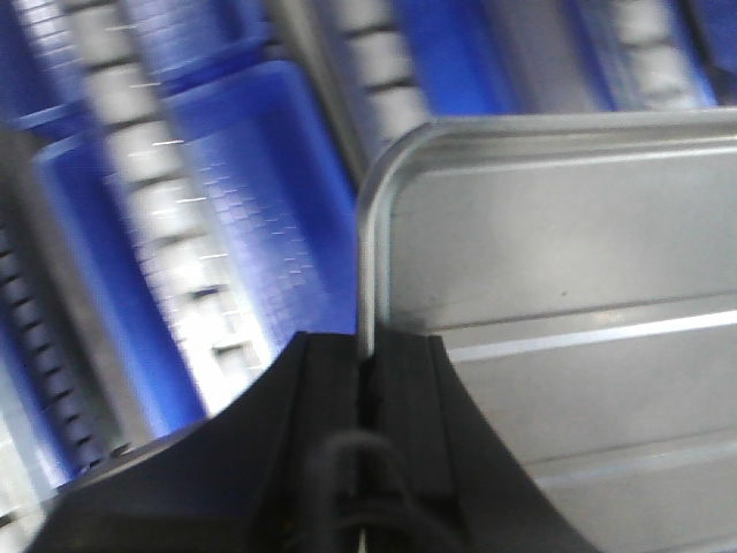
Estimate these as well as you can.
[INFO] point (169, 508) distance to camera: 65 millimetres.
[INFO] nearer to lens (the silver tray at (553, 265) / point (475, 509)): Point (475, 509).
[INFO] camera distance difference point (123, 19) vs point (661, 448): 146 millimetres.
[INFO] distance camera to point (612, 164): 136 millimetres.
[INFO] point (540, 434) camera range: 153 millimetres.
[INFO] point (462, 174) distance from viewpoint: 130 millimetres.
